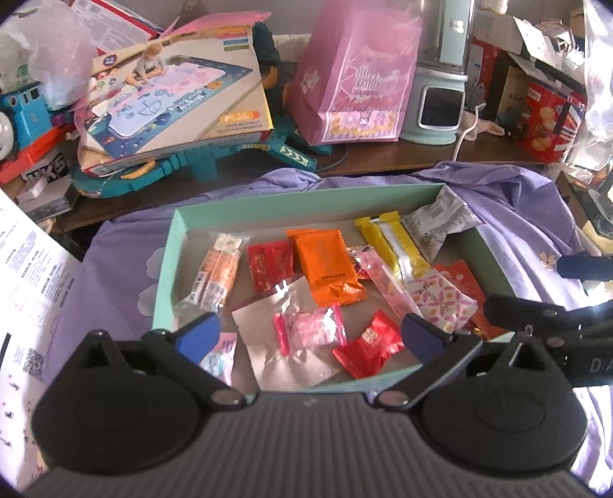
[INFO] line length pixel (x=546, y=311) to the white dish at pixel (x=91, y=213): Not found.
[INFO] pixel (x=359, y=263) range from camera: 326 mm.
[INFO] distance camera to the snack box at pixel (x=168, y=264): 292 mm.
